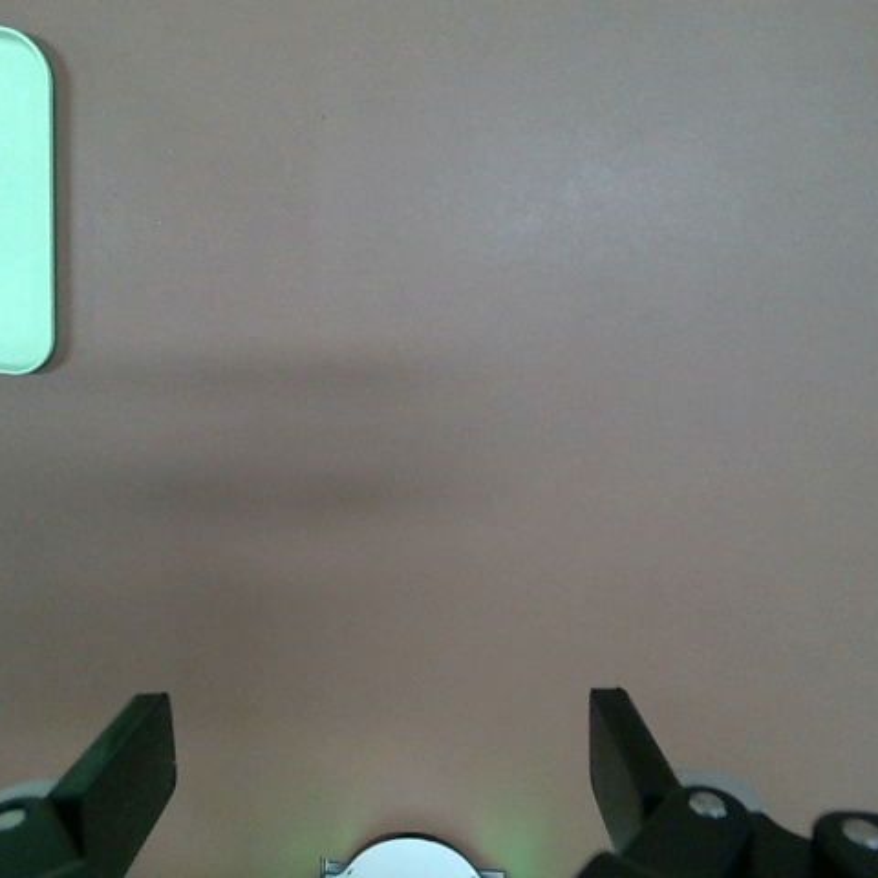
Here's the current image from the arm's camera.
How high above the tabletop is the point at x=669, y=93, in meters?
0.000 metres

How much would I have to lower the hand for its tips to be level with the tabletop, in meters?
0.426 metres

